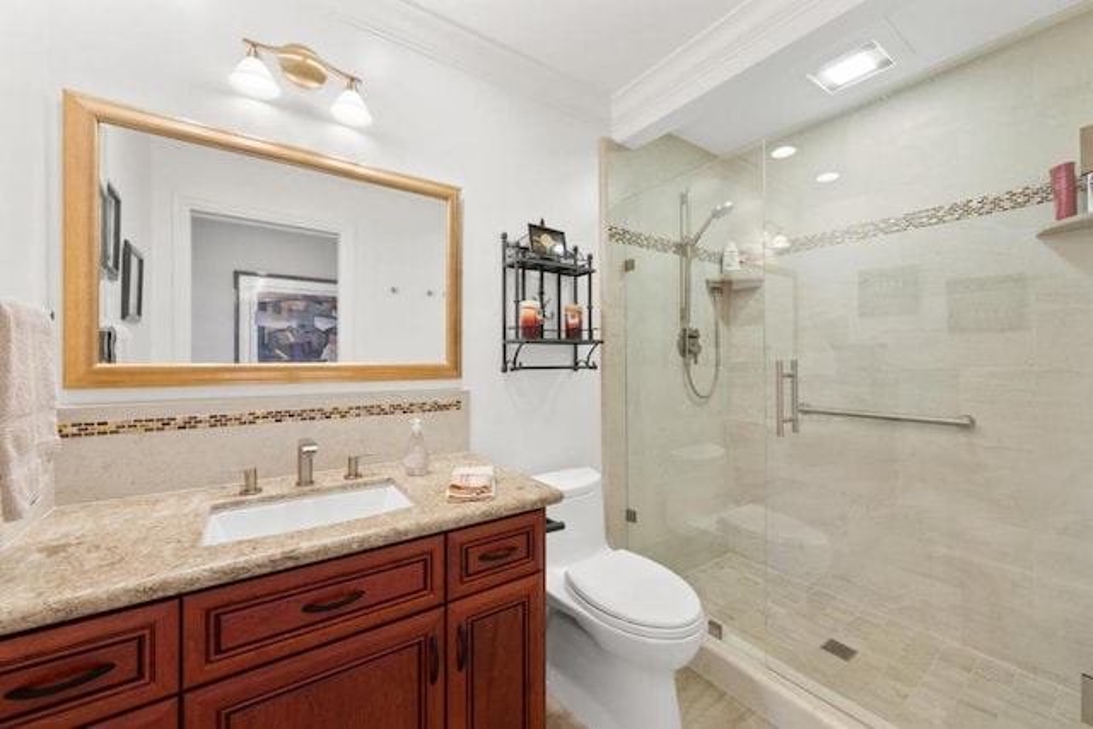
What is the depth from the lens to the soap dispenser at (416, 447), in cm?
143.9
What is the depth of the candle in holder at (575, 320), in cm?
194.8
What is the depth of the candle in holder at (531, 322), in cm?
180.7
